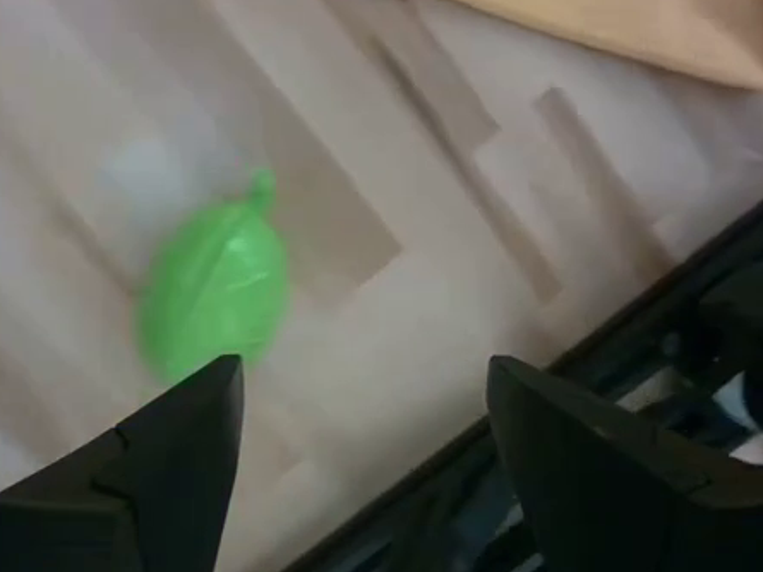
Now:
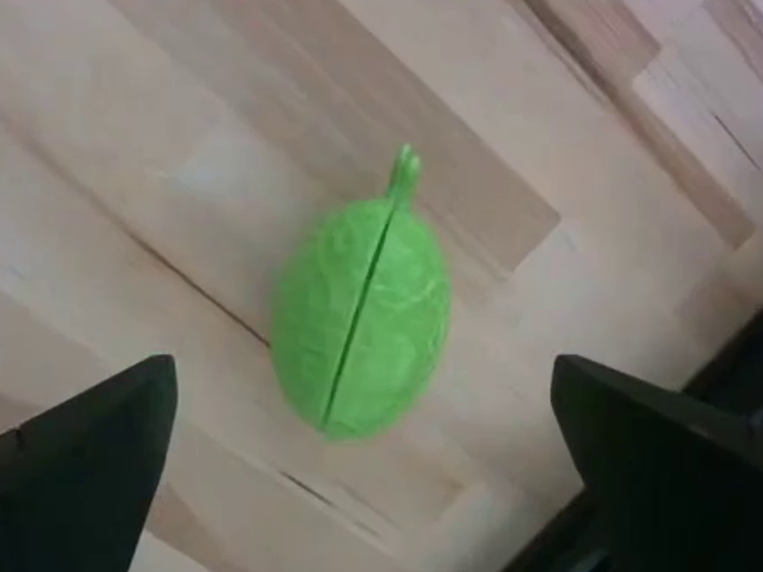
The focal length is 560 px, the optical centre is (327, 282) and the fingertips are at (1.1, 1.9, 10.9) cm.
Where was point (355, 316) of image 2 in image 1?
[195, 290]
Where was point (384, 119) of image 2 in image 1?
[270, 146]
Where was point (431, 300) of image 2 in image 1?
[258, 288]
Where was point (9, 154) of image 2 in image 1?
out of view
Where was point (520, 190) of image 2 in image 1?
[372, 222]
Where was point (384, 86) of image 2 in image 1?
[274, 121]
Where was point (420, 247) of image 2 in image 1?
[260, 246]
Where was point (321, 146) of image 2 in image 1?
[217, 160]
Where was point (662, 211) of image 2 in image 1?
[486, 259]
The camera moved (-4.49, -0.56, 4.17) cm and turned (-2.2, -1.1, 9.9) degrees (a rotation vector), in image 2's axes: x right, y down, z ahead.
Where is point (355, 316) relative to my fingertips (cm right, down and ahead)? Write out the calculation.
Match in image 1: (195, 290)
Lens distortion: small
With the camera's turn undone = (195, 290) rotated by (2.2, 1.1, -9.9) degrees = (208, 290)
Shift in x = 208 - 355 = -147 px
Pixels from centre = 208 - 327 = -119 px
Depth = (focal length * move right - pixels from centre * move ahead) / shift = (560 * (-4.49) - (-119) * 4.17) / (-147) = (-2514.4 - (-496.23)) / (-147) = -2018.17 / (-147) = 13.7 cm
Right of the camera = (x - centre x) * depth / focal length = (355 - 327) * 13.7 / 560 = 0.7 cm
Down from the camera = (y - centre y) * depth / focal length = (316 - 282) * 13.7 / 560 = 0.8 cm
Offset = (right, down, depth) - fingertips = (0.7, 0.8, 13.7) - (1.1, 1.9, 10.9) = (-0.4, -1.1, 2.8) cm
Between the fingers? no
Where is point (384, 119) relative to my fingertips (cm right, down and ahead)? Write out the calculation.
Match in image 1: (270, 146)
Lens distortion: small
With the camera's turn undone = (270, 146) rotated by (2.2, 1.1, -9.9) degrees = (256, 134)
Shift in x = 256 - 384 = -128 px
Pixels from centre = 256 - 327 = -71 px
Depth = (focal length * move right - pixels from centre * move ahead) / shift = (560 * (-4.49) - (-71) * 4.17) / (-128) = (-2514.4 - (-296.07)) / (-128) = -2218.33 / (-128) = 17.3 cm
Right of the camera = (x - centre x) * depth / focal length = (384 - 327) * 17.3 / 560 = 1.8 cm
Down from the camera = (y - centre y) * depth / focal length = (119 - 282) * 17.3 / 560 = -5.0 cm
Offset = (right, down, depth) - fingertips = (1.8, -5.0, 17.3) - (1.1, 1.9, 10.9) = (0.7, -6.9, 6.4) cm
Between the fingers? no
